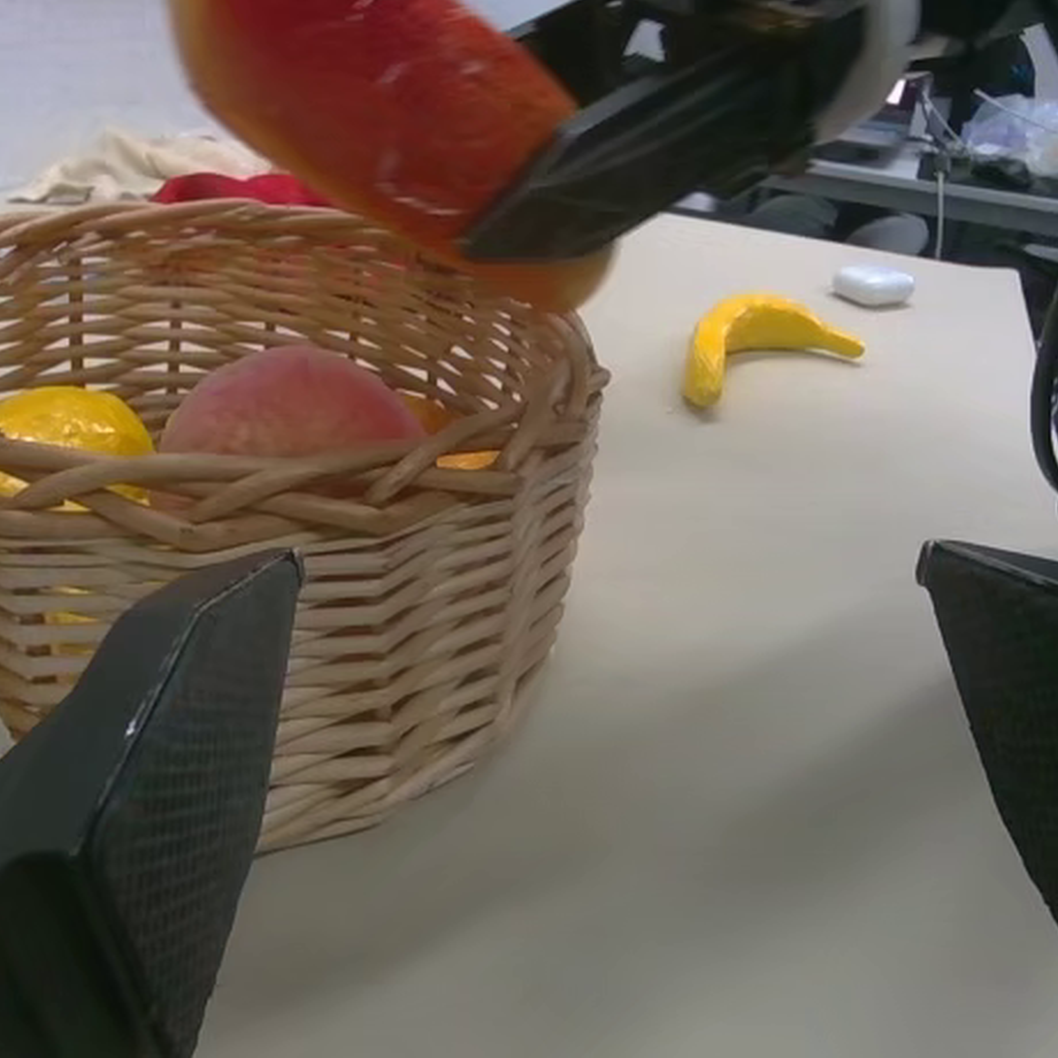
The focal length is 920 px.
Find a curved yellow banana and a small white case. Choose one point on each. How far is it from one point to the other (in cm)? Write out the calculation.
Curved yellow banana: at (748, 323), depth ≈ 52.4 cm
Small white case: at (870, 286), depth ≈ 66.5 cm
Gap in the image plane ≈ 13.9 cm
Depth gap = 66.5 − 52.4 = 14.1 cm
Straight-line distance = √(gap in the image plane² + depth gap²) = √(13.9² + 14.1²) = 19.8 cm
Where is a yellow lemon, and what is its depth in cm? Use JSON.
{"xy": [47, 415], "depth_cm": 26.4}
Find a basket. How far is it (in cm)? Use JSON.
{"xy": [435, 564], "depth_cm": 21.0}
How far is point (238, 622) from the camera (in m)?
0.082
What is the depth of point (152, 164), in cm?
80.9
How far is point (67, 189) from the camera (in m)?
0.785
